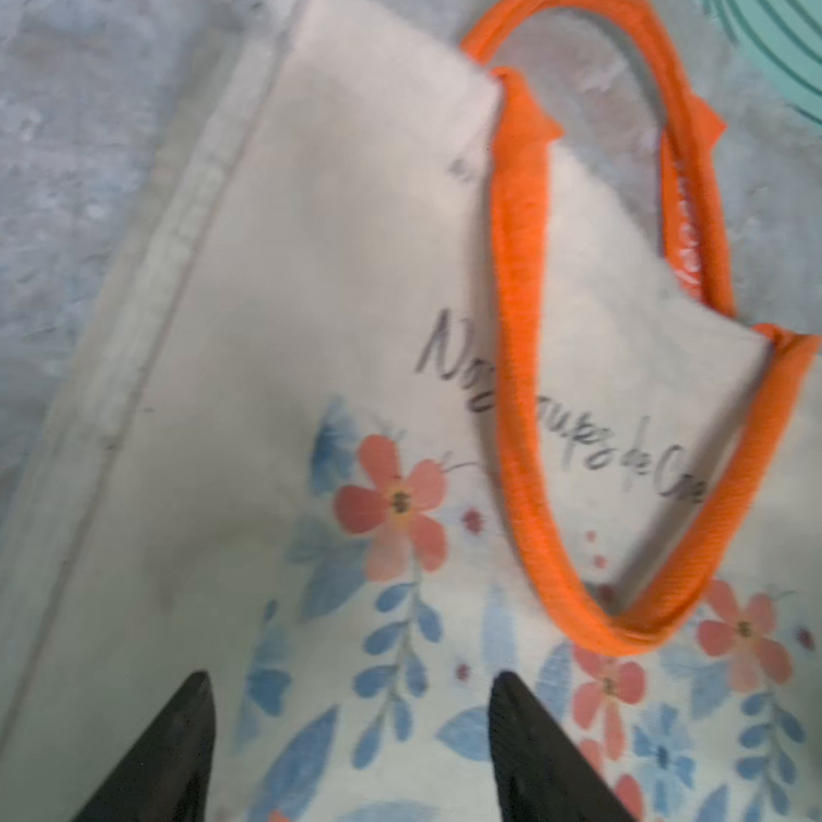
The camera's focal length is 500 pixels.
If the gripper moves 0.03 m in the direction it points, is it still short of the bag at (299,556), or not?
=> Yes.
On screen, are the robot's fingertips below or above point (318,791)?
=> The robot's fingertips appear above point (318,791) in the picture.
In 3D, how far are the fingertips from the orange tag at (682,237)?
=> Around 274 mm to the orange tag at (682,237).
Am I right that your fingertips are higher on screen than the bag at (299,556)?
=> No.
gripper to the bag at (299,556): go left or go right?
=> Pretty sure it's left.
